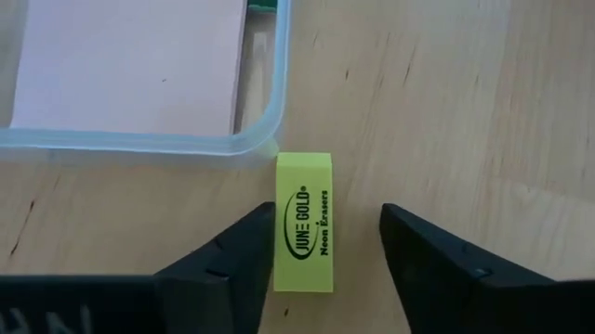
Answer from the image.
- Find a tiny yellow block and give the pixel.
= 303,224
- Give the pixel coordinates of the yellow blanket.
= Yellow blanket not found
